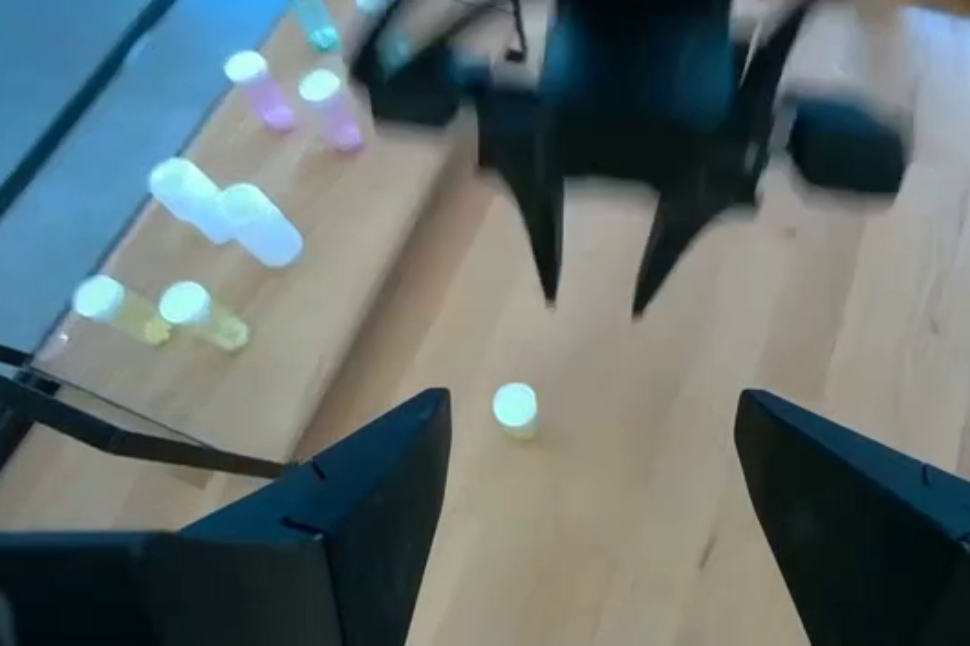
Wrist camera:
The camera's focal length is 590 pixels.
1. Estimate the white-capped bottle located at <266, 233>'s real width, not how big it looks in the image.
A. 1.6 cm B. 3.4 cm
B. 3.4 cm
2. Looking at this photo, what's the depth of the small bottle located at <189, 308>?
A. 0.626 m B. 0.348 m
B. 0.348 m
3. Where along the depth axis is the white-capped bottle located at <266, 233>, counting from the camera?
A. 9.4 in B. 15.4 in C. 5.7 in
B. 15.4 in
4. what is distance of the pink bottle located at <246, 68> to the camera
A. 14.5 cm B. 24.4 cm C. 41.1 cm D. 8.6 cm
C. 41.1 cm
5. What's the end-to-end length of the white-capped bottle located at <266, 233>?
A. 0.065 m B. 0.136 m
A. 0.065 m
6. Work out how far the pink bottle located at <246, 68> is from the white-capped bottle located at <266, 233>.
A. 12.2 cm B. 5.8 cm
A. 12.2 cm
